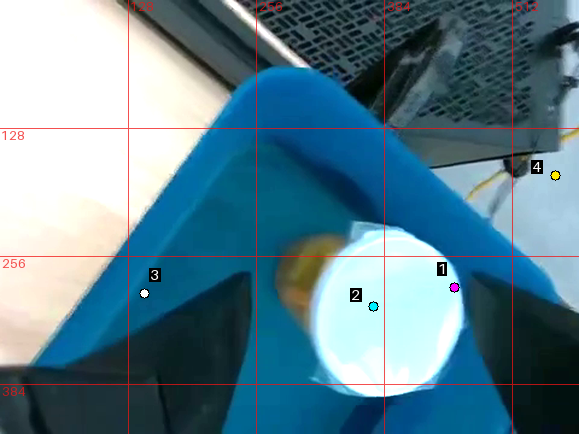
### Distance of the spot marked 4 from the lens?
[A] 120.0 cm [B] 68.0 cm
[A] 120.0 cm

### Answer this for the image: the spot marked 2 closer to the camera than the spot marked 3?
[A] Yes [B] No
[A] Yes

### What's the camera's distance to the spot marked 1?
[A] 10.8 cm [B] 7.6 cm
[A] 10.8 cm

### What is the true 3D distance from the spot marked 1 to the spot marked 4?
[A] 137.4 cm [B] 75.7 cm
[A] 137.4 cm

